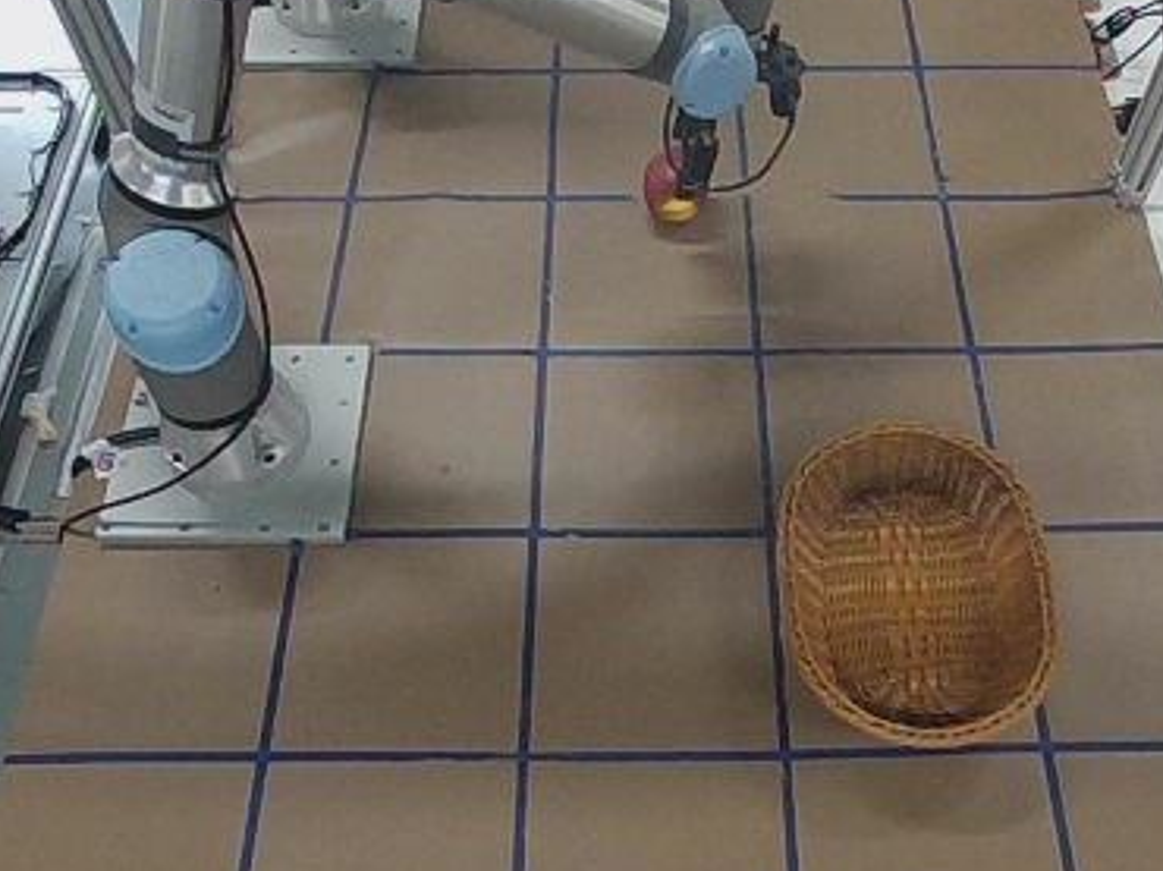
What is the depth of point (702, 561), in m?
1.162
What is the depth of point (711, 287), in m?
1.346
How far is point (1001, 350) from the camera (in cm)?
129.7
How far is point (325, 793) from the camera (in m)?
1.047
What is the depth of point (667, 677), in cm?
110.1
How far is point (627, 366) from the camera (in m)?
1.292
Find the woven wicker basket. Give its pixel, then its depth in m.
(919, 586), 1.127 m
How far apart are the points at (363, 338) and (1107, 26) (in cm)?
113.8
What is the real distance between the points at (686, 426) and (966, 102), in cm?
64.1
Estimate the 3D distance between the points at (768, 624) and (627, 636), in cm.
13.8
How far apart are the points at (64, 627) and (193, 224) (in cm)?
40.6
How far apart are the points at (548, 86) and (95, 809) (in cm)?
104.6
